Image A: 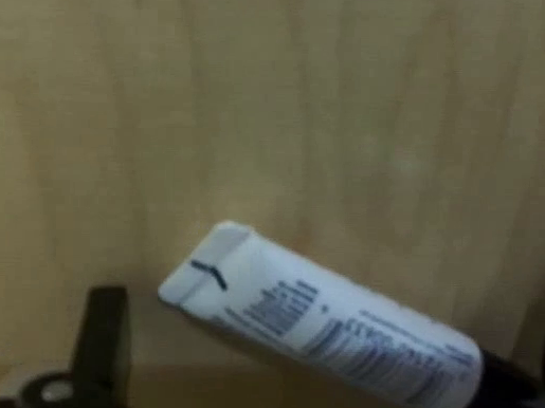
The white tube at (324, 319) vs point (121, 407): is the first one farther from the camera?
yes
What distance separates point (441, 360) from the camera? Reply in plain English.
In this image, the depth of point (441, 360) is roughly 15.0 cm.
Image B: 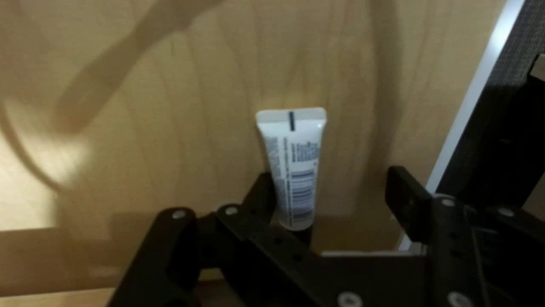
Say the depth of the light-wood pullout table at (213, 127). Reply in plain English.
In camera coordinates, the light-wood pullout table at (213, 127) has a depth of 14.1 cm.
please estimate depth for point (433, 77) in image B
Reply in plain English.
In camera coordinates, point (433, 77) in image B has a depth of 13.8 cm.
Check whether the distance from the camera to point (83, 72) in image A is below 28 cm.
yes
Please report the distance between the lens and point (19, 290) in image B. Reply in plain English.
The distance from the camera to point (19, 290) in image B is 19.2 cm.
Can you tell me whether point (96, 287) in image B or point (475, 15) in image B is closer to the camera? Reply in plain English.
Looking at point (96, 287) in image B and point (475, 15) in image B, the camera sits closer to point (475, 15) in image B.
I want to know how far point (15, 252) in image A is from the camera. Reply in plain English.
From where the picture was taken, point (15, 252) in image A is about 15.0 cm away.
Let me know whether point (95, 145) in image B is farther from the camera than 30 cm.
no
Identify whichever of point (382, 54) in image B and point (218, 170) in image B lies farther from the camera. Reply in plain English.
In terms of distance to the camera, between point (382, 54) in image B and point (218, 170) in image B the larger belongs to point (218, 170) in image B.
